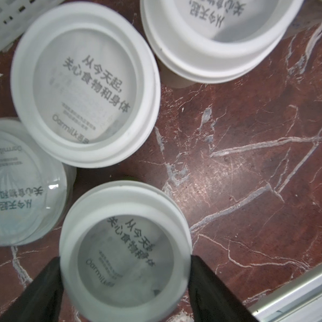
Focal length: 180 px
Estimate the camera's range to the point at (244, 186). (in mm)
Approximately 184 millimeters.
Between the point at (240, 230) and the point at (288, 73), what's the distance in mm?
Approximately 135 millimeters.
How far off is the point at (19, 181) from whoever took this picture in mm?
Approximately 94 millimeters.
